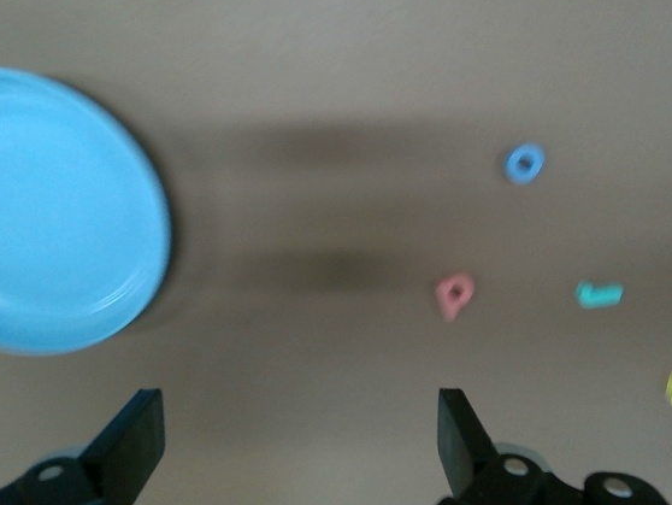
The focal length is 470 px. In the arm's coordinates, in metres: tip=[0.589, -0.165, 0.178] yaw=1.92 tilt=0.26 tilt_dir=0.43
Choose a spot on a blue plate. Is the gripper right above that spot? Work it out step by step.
Blue plate: pixel (39, 212)
Going straight down, the gripper lands at: (311, 219)
Offset right in the picture: about -0.191 m
Offset up in the picture: about 0.012 m
Picture right, in the arm's axes = (cos(yaw), sin(yaw)) = (cos(1.92), sin(1.92)) = (-0.342, 0.940)
Picture up, in the arm's axes = (-sin(yaw), cos(yaw)) = (-0.940, -0.342)
Move = offset right * picture right + offset up * picture up = -0.191 * (-0.342, 0.940) + 0.012 * (-0.940, -0.342) = (0.054, -0.184) m
Goal = tip + move = (0.589, -0.165) + (0.054, -0.184) = (0.643, -0.349) m
Distance to move = sqrt(0.054^2 + (-0.184)^2) = 0.192 m
Lined up (within 0.02 m)? 0.192 >= 0.02, so no
